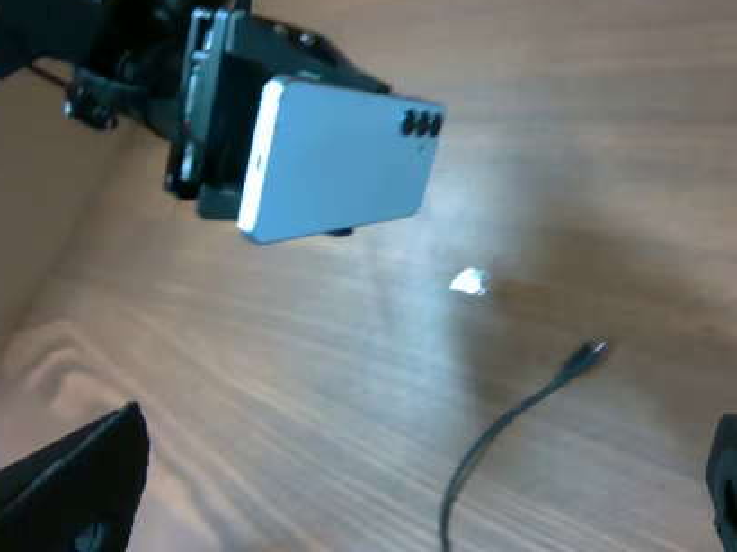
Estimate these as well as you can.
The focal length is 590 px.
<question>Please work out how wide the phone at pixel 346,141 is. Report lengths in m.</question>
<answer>About 0.066 meters.</answer>
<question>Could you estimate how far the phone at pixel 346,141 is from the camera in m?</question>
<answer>About 0.272 meters.</answer>
